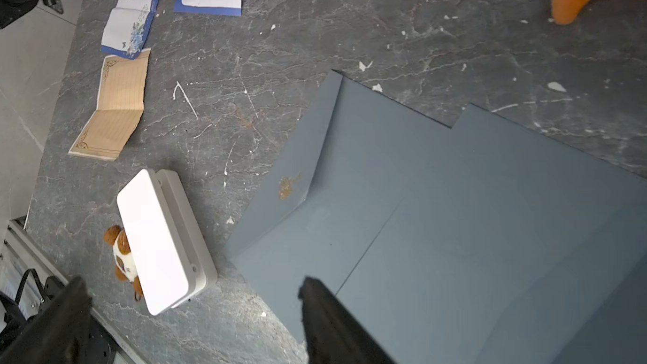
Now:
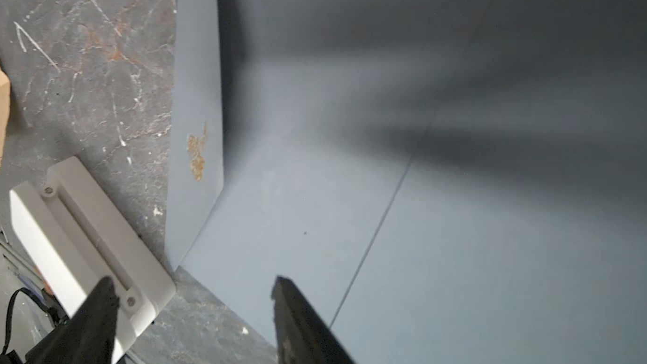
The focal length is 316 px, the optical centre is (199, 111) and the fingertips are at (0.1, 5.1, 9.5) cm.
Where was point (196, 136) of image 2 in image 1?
[290, 178]
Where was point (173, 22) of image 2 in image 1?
[295, 124]
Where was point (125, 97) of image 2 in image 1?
[242, 148]
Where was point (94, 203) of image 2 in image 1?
[182, 203]
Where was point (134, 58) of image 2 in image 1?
[261, 131]
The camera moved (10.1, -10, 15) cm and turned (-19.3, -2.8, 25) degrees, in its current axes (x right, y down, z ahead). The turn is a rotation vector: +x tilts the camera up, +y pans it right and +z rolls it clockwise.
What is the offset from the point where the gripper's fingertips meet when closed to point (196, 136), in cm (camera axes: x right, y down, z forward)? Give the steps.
Match in image 1: (290, 178)
Lens distortion: small
Without the rotation = (290, 178) rotated by (19.3, 2.8, -25) degrees = (304, 25)
Shift in y = 25 - 136 = -111 px
Pixels from centre = 25 - 111 = -86 px
Depth = (focal length * move down - pixels from centre * move ahead) / shift = (316 * (-10) - (-86) * 15) / (-111) = (-3160 - (-1290)) / (-111) = -1870 / (-111) = 16.8 cm
Right of the camera = (x - centre x) * depth / focal length = (196 - 199) * 16.8 / 316 = -0.2 cm
Down from the camera = (y - centre y) * depth / focal length = (136 - 111) * 16.8 / 316 = 1.3 cm
From the fingertips = (right, down, depth) - fingertips = (-0.2, 1.3, 16.8) - (0.1, 5.1, 9.5) = (-0.3, -3.8, 7.3) cm
Would closing now pinch that exact spot? no
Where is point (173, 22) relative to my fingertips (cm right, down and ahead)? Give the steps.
Match in image 1: (295, 124)
Lens distortion: small
Without the rotation = (295, 124) rotated by (19.3, 2.8, -25) degrees = (291, -33)
Shift in x = 291 - 173 = 118 px
Pixels from centre = 291 - 199 = 92 px
Depth = (focal length * move right - pixels from centre * move ahead) / shift = (316 * 10.1 - 92 * 15) / 118 = (3191.6 - 1380) / 118 = 1811.6 / 118 = 15.4 cm
Right of the camera: about -1.2 cm
Down from the camera: about -4.0 cm
From the fingertips = (right, down, depth) - fingertips = (-1.2, -4.0, 15.4) - (0.1, 5.1, 9.5) = (-1.3, -9.1, 5.9) cm
Would closing now pinch that exact spot? no
